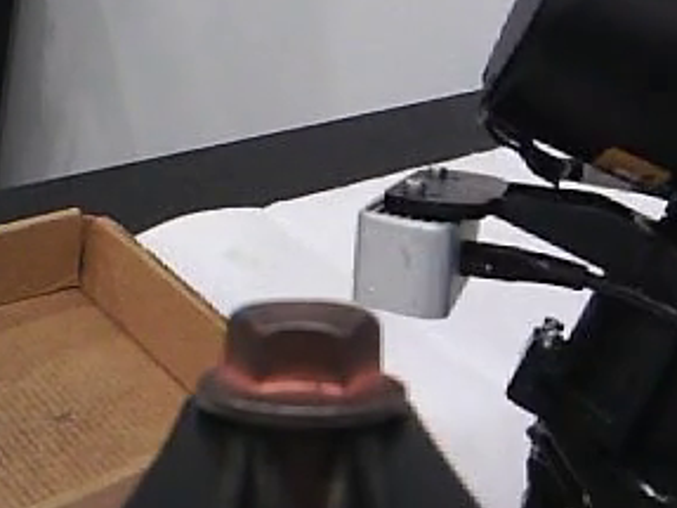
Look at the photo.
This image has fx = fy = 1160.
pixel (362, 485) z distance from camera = 10.0 centimetres
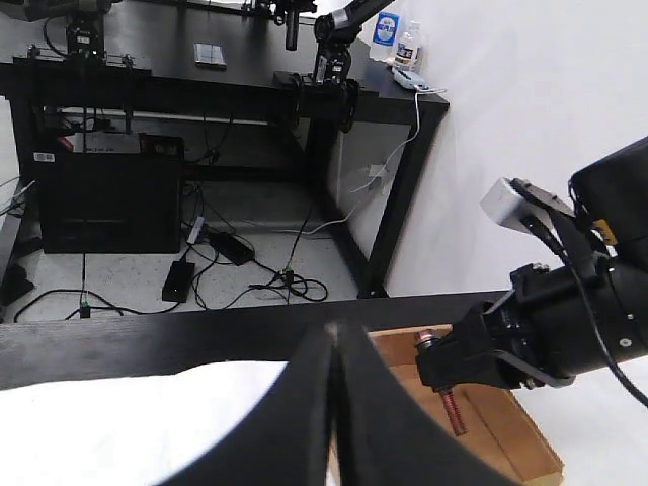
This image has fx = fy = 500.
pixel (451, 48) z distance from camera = 134.3 centimetres
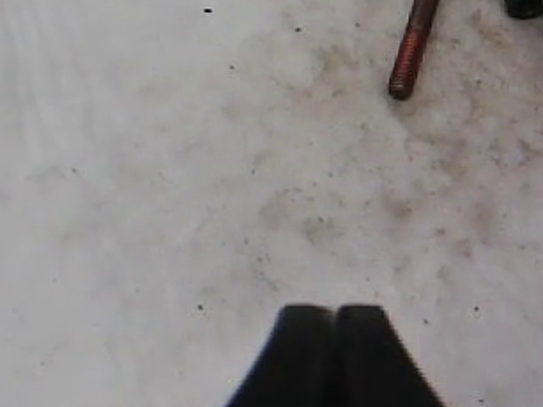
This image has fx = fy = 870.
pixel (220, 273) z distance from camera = 28.9 centimetres
